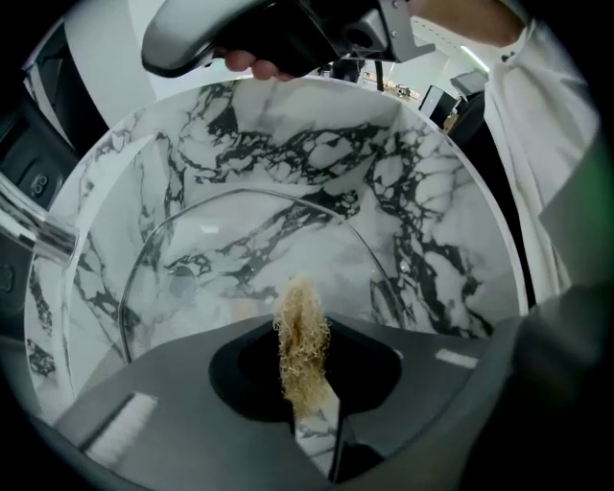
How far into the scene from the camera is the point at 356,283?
0.184 meters

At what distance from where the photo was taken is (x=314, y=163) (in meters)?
0.206

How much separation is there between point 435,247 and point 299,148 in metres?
0.198

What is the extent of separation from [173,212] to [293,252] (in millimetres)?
211

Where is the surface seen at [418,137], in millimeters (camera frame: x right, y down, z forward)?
(109, -101, 97)

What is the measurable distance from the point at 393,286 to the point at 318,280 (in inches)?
3.58

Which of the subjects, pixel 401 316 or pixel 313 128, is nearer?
pixel 401 316

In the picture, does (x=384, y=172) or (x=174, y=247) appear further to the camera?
(x=174, y=247)

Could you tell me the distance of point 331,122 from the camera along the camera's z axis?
145 millimetres

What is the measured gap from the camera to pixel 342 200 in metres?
0.241

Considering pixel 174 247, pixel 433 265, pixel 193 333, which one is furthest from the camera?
pixel 174 247

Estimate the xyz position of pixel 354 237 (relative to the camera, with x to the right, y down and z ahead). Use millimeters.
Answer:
(78, -10, 213)

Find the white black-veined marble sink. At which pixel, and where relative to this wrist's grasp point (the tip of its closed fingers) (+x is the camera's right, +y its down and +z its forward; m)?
[422, 192], offset (0.097, -0.099, -0.008)

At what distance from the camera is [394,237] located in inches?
5.61

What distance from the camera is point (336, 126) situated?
149 mm

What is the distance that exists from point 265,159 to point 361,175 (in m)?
0.157

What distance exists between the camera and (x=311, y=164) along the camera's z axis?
0.209m

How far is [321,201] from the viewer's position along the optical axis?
23.6 cm

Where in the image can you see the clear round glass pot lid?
(239, 259)
